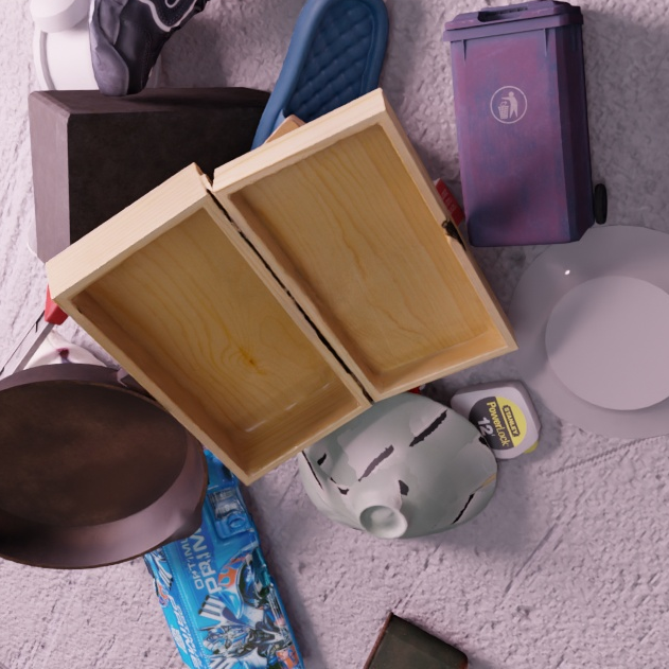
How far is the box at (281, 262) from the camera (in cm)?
69.2
